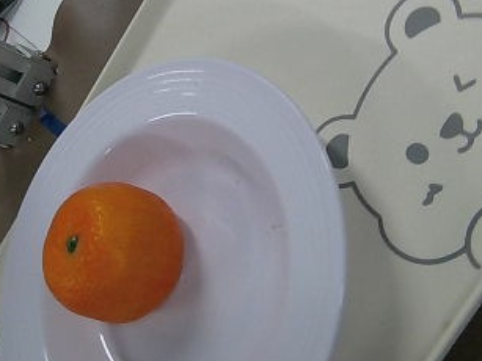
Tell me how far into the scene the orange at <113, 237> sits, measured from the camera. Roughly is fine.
approx. 14 inches
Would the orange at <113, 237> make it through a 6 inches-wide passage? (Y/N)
Y
